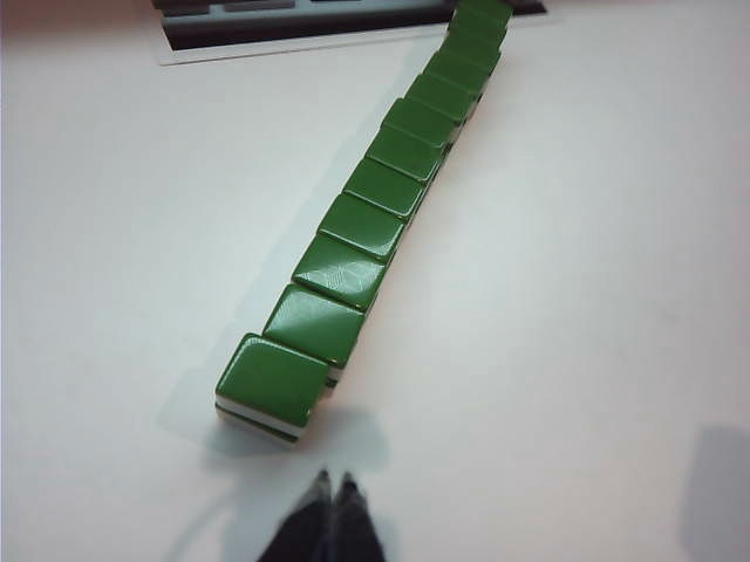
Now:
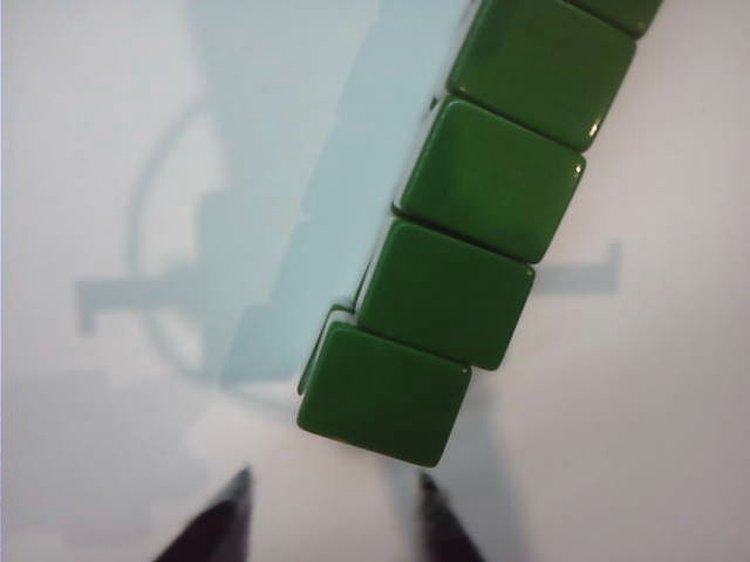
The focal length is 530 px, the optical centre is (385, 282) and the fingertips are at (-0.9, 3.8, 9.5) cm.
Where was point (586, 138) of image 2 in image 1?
[384, 254]
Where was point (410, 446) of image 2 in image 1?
[287, 410]
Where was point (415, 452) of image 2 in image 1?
[290, 414]
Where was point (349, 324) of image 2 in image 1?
[257, 335]
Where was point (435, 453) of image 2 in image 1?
[304, 415]
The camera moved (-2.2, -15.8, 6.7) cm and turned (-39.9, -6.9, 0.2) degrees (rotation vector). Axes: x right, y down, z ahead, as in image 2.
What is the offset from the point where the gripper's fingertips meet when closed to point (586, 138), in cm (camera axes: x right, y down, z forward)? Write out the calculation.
Match in image 1: (384, 254)
Lens distortion: small
Without the rotation = (384, 254) rotated by (39.9, 6.9, -0.2) degrees = (462, -214)
Parallax in y = -214 - 138 = -352 px
Pixels from centre = -214 - 282 = -496 px
Depth = (focal length * move down - pixels from centre * move ahead) / parallax = (530 * (-15.8) - (-496) * 6.7) / (-352) = (-8374 - (-3323.2)) / (-352) = -5050.8 / (-352) = 14.3 cm
Right of the camera = (x - centre x) * depth / focal length = (586 - 385) * 14.3 / 530 = 5.4 cm
Down from the camera = (y - centre y) * depth / focal length = (138 - 282) * 14.3 / 530 = -3.9 cm
From the fingertips = (right, down, depth) - fingertips = (5.4, -3.9, 14.3) - (-0.9, 3.8, 9.5) = (6.3, -7.7, 4.8) cm
Would the fingertips close on that exact spot? no
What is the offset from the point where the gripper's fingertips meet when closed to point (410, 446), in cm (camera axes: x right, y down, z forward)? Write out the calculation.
Match in image 1: (287, 410)
Lens distortion: small
Without the rotation = (287, 410) rotated by (39.9, 6.9, -0.2) degrees = (349, 21)
Parallax in y = 21 - 446 = -425 px
Pixels from centre = 21 - 282 = -261 px
Depth = (focal length * move down - pixels from centre * move ahead) / parallax = (530 * (-15.8) - (-261) * 6.7) / (-425) = (-8374 - (-1748.7)) / (-425) = -6625.3 / (-425) = 15.6 cm
Right of the camera = (x - centre x) * depth / focal length = (410 - 385) * 15.6 / 530 = 0.7 cm
Down from the camera = (y - centre y) * depth / focal length = (446 - 282) * 15.6 / 530 = 4.8 cm
From the fingertips = (right, down, depth) - fingertips = (0.7, 4.8, 15.6) - (-0.9, 3.8, 9.5) = (1.6, 1.0, 6.1) cm
Would the fingertips close on that exact spot? no
